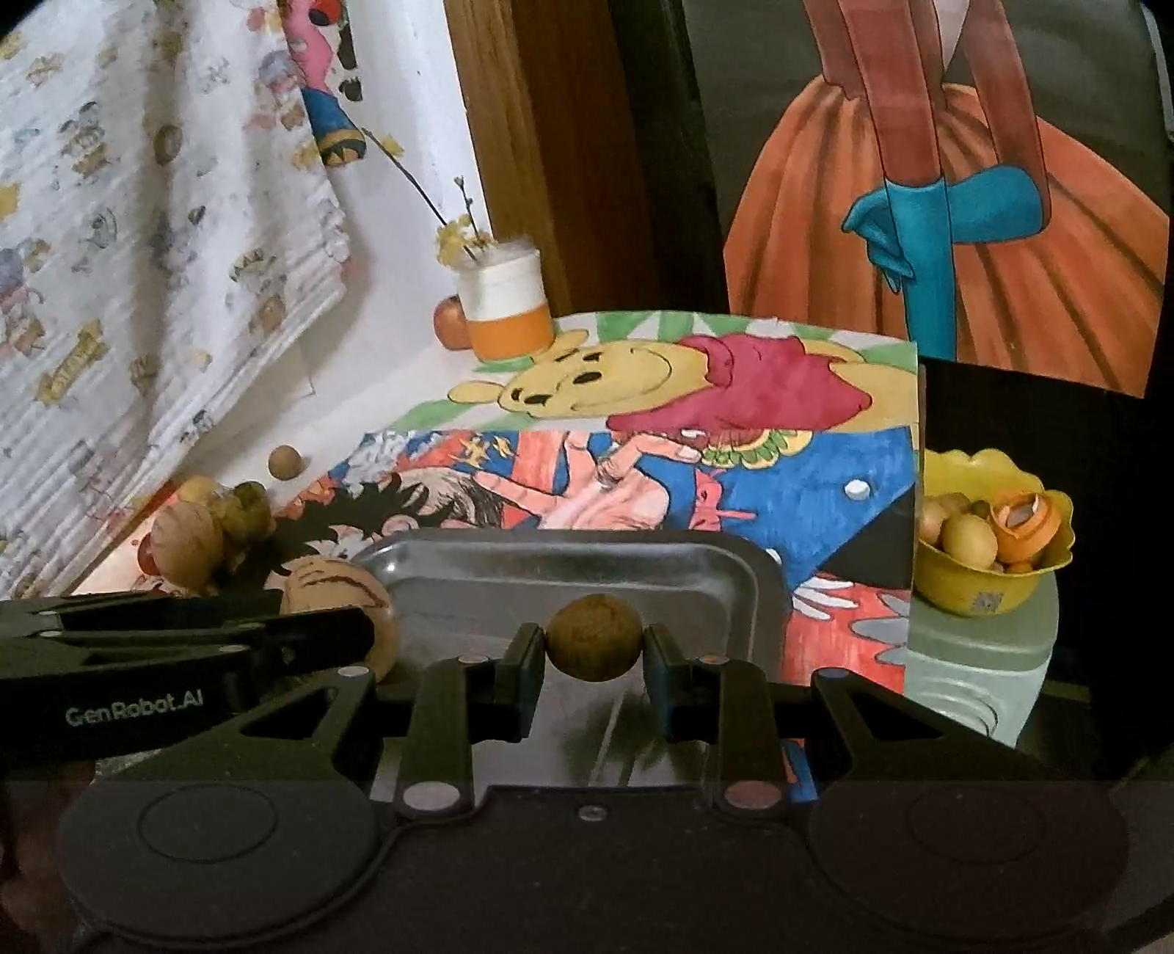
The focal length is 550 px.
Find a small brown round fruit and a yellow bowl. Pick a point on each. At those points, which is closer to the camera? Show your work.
Small brown round fruit: pixel (593, 633), depth ≈ 12.2 cm
Yellow bowl: pixel (984, 580), depth ≈ 39.5 cm
Compare the depths: 12.2 < 39.5
Closer: small brown round fruit
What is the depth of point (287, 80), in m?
0.32
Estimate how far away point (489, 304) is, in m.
0.45
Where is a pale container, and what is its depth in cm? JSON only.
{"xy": [976, 661], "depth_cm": 43.5}
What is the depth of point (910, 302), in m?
0.54
